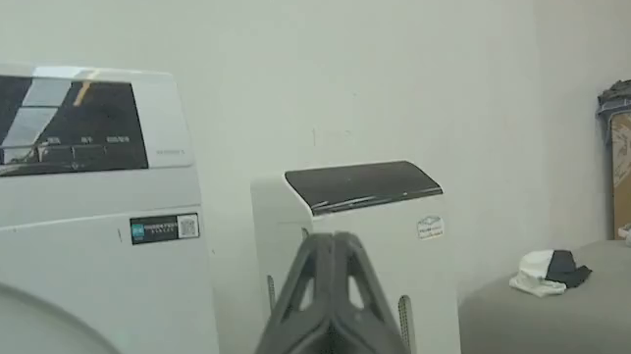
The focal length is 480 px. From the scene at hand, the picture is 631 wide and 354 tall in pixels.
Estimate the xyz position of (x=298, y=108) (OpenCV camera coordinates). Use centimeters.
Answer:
(-4.5, -16.8, 121.1)

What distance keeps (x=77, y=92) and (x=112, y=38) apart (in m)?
0.61

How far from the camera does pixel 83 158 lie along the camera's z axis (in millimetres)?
415

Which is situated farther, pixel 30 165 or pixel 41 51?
pixel 41 51

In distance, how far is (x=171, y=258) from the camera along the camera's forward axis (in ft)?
1.46

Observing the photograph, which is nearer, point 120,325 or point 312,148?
point 120,325

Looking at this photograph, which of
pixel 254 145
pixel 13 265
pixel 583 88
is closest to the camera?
pixel 13 265

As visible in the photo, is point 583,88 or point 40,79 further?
point 583,88

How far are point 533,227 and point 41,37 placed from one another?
1670mm

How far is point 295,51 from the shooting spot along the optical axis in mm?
1221

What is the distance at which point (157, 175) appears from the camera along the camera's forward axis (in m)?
0.45

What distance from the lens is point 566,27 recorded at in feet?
6.74

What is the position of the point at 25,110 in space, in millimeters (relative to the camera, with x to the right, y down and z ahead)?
(-236, -54, 401)

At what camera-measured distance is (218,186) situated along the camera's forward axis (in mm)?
1059

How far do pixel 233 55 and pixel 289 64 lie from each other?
0.492ft

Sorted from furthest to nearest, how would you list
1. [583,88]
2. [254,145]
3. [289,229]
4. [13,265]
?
[583,88] > [254,145] > [289,229] > [13,265]

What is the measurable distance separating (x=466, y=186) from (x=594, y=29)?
4.060 feet

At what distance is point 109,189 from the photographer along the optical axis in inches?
16.60

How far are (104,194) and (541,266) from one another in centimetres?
131.6

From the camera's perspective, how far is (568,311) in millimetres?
1211

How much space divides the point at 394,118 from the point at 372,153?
149 mm

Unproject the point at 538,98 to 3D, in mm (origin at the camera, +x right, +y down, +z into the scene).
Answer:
(877, -312, 1885)

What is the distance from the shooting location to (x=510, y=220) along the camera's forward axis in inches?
67.70
